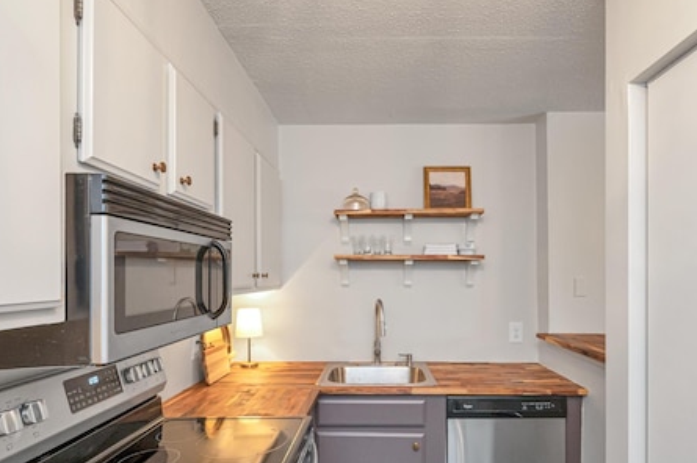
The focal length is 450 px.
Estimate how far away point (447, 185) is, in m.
2.91
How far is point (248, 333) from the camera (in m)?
2.72
